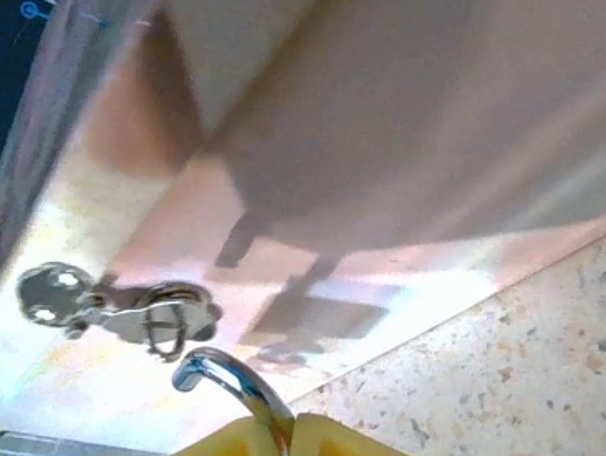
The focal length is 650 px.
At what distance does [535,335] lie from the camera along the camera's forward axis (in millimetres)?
119

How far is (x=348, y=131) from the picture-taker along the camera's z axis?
0.08 meters

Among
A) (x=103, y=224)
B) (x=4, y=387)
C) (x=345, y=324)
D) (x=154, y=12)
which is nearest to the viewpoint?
(x=154, y=12)

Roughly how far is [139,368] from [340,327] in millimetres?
48

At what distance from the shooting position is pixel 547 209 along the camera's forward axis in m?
0.10

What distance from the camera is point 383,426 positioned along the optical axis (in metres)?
0.15

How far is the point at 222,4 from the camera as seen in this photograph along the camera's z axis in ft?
0.21

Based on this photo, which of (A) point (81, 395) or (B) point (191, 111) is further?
(A) point (81, 395)

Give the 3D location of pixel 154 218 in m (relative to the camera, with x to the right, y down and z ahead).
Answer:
(-0.022, -0.001, 0.094)

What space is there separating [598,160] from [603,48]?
0.02m

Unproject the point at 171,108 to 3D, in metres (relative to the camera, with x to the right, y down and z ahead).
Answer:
(-0.016, -0.014, 0.076)

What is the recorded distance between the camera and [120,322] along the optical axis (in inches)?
4.86

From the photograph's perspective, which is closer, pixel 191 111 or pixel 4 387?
pixel 191 111

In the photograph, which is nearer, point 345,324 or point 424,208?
point 424,208

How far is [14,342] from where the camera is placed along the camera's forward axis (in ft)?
0.43

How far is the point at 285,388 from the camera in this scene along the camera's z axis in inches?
6.60

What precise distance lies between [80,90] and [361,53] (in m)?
0.04

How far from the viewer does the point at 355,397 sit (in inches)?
6.26

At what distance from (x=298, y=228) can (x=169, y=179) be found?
22 mm

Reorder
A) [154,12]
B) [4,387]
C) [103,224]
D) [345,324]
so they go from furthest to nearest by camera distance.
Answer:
1. [4,387]
2. [345,324]
3. [103,224]
4. [154,12]

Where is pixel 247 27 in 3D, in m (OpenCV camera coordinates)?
(-0.006, -0.021, 0.067)

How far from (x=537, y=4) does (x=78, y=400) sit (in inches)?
5.80
